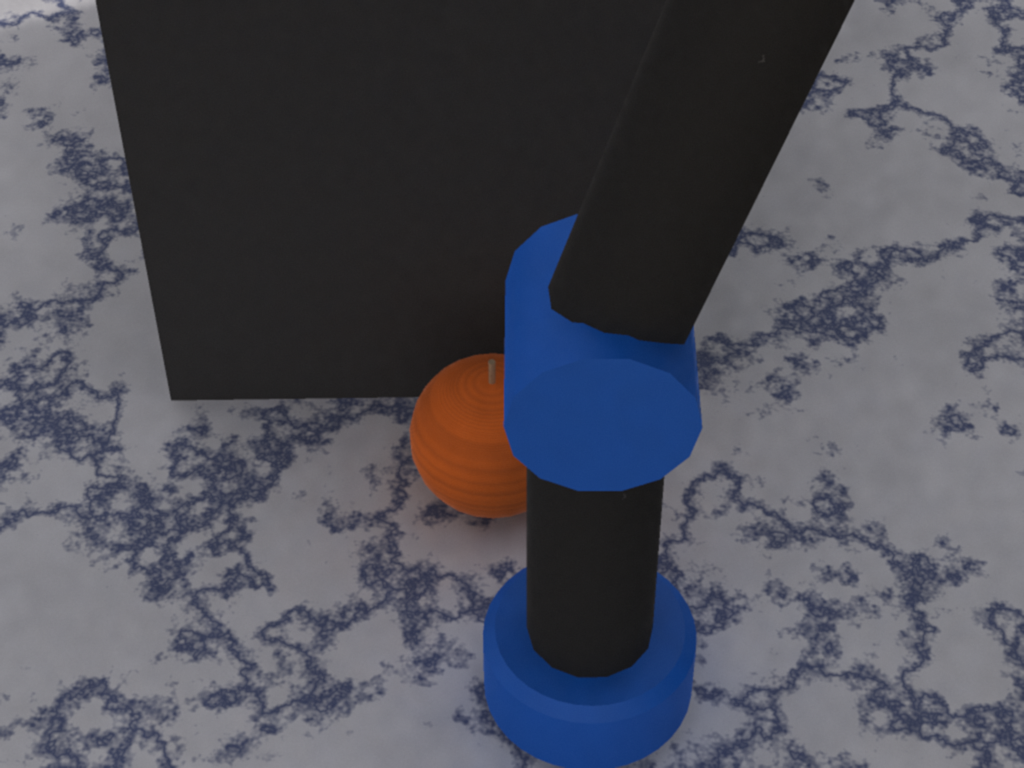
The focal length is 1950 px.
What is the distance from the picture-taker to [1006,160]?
86.9 cm

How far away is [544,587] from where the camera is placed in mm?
610

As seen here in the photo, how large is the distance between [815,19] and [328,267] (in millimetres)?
305

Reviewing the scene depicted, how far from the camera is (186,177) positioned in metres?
0.69

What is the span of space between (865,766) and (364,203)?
0.26 m

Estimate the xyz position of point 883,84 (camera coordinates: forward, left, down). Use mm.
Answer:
(908, -173, -139)

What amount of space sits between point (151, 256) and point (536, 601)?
8.03 inches

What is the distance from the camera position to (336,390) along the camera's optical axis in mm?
766

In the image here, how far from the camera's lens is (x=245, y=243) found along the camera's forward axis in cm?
71.0

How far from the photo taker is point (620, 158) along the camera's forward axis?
494mm

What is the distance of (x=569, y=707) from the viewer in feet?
2.05

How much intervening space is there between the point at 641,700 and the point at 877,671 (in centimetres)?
9.8

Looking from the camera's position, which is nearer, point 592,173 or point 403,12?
point 403,12

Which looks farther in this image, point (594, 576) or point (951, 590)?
point (951, 590)

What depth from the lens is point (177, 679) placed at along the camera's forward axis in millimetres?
675

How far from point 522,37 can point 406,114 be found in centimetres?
5.1

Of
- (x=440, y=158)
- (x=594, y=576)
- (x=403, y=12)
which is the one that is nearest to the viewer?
(x=594, y=576)

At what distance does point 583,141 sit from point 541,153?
0.01 meters

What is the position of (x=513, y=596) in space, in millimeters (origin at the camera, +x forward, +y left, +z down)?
(656, -1, 71)

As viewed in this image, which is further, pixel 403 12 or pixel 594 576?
pixel 403 12

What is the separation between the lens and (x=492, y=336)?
746 millimetres

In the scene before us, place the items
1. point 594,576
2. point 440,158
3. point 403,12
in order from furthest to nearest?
1. point 440,158
2. point 403,12
3. point 594,576

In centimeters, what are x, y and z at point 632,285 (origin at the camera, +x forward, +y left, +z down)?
(50.9, -3.1, -2.6)
